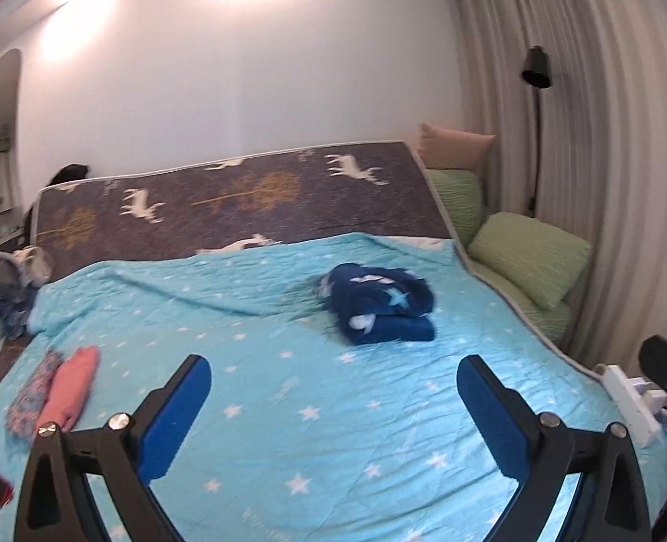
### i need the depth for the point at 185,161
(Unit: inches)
48.1 in

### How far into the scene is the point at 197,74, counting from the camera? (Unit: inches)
43.1 in

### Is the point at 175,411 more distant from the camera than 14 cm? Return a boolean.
false

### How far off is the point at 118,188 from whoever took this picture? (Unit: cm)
105.6 cm

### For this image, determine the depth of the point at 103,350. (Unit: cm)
55.6 cm

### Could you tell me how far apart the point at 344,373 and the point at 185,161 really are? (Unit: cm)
126.3 cm

